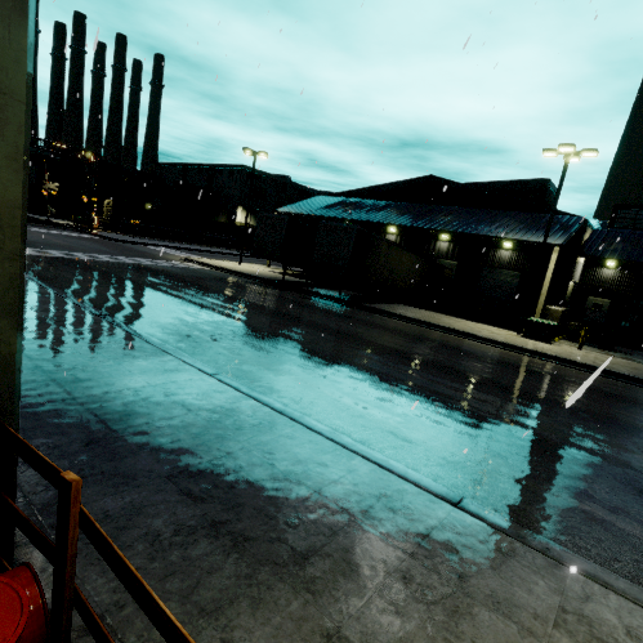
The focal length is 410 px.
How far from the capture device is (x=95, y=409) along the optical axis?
589cm

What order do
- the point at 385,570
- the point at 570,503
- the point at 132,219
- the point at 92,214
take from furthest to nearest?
1. the point at 132,219
2. the point at 92,214
3. the point at 570,503
4. the point at 385,570

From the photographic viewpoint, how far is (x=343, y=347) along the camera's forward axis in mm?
13842

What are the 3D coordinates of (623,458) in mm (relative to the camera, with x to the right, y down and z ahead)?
(6159, 2802, 8623)

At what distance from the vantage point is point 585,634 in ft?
11.9

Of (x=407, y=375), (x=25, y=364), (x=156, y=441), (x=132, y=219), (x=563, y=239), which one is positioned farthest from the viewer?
(x=132, y=219)

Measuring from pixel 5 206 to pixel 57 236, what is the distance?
40.4m

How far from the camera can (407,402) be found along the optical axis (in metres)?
9.53

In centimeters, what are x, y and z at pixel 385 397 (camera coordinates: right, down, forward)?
(148, 177, 960)

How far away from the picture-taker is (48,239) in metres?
32.3

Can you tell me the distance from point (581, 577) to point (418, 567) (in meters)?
1.81

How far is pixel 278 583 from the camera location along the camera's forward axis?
138 inches

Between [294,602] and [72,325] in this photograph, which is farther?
[72,325]

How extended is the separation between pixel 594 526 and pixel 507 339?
629 inches

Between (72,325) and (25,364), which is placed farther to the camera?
(72,325)

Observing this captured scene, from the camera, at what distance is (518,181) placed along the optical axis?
32.2 meters

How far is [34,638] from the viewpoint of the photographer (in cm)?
245

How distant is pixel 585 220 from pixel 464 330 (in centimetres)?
1530

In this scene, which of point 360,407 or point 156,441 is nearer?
point 156,441

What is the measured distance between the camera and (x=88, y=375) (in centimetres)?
701

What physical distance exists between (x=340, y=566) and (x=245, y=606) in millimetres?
994

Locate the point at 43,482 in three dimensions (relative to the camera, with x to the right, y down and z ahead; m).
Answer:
(-2.88, 1.67, 4.15)

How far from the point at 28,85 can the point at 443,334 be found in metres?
19.7
